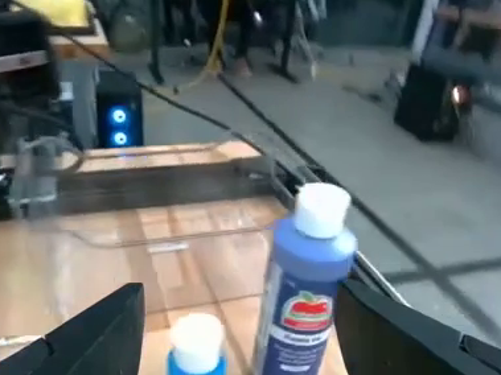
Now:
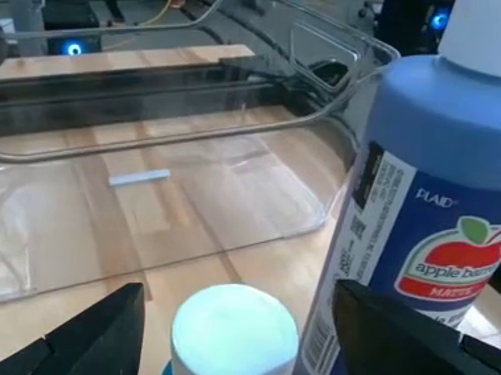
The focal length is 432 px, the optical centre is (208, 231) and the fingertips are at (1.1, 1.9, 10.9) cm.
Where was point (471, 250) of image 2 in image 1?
[308, 306]
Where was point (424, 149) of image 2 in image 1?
[285, 263]
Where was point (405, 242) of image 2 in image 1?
[282, 301]
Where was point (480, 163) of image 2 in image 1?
[305, 270]
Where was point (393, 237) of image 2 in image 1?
[278, 298]
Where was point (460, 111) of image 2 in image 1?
[296, 250]
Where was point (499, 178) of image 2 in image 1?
[313, 276]
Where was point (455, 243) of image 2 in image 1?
[300, 302]
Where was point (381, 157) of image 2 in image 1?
[272, 263]
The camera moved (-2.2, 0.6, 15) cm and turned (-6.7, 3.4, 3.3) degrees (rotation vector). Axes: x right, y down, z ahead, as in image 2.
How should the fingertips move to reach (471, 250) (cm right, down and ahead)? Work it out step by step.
In image 1: (308, 306)
Lens distortion: small
With the camera's turn undone = (308, 306) rotated by (6.7, -3.4, -3.3) degrees = (283, 249)
Shift in x = 283 − 471 = -188 px
Pixels from centre = 283 − 208 = 75 px
Depth = (focal length × move right − pixels from centre × move ahead) / shift = (432 × (-2.2) − 75 × 15) / (-188) = (-950.4 − 1125) / (-188) = -2075.4 / (-188) = 11.0 cm
Right of the camera = (x − centre x) × depth / focal length = (471 − 208) × 11.0 / 432 = 6.7 cm
Down from the camera = (y − centre y) × depth / focal length = (250 − 231) × 11.0 / 432 = 0.5 cm
Offset = (right, down, depth) − fingertips = (6.7, 0.5, 11.0) − (1.1, 1.9, 10.9) = (5.6, -1.4, 0.1) cm
Is that point where the fingertips would close? no
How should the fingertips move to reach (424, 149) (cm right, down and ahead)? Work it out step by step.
In image 1: (285, 263)
Lens distortion: small
With the camera's turn undone = (285, 263) rotated by (6.7, -3.4, -3.3) degrees = (259, 209)
Shift in x = 259 − 424 = -165 px
Pixels from centre = 259 − 208 = 51 px
Depth = (focal length × move right − pixels from centre × move ahead) / shift = (432 × (-2.2) − 51 × 15) / (-165) = (-950.4 − 765) / (-165) = -1715.4 / (-165) = 10.4 cm
Right of the camera = (x − centre x) × depth / focal length = (424 − 208) × 10.4 / 432 = 5.2 cm
Down from the camera = (y − centre y) × depth / focal length = (149 − 231) × 10.4 / 432 = -2.0 cm
Offset = (right, down, depth) − fingertips = (5.2, -2.0, 10.4) − (1.1, 1.9, 10.9) = (4.1, -3.9, -0.5) cm
Is that point where the fingertips would close? no
